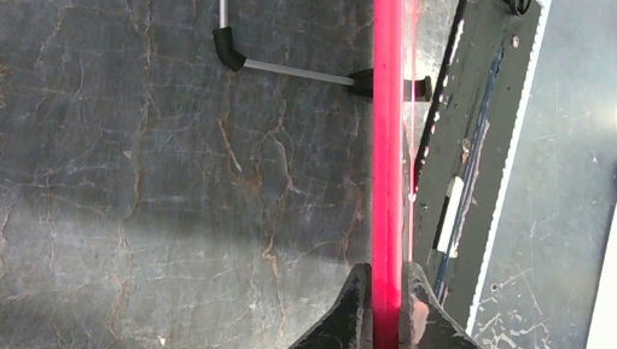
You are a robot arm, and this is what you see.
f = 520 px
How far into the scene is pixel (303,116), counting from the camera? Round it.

It's roughly 0.36 metres from the lens.

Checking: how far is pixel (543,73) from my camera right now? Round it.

I'd say 0.55 metres.

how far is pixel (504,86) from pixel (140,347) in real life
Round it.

Close to 0.39 metres.

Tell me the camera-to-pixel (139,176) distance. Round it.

Estimated at 0.30 metres.

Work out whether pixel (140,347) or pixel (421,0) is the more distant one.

Pixel (421,0) is farther.

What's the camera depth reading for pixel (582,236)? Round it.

The depth is 0.61 metres.

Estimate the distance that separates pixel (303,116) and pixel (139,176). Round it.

About 0.11 metres apart.

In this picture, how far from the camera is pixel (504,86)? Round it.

Approximately 0.50 metres.

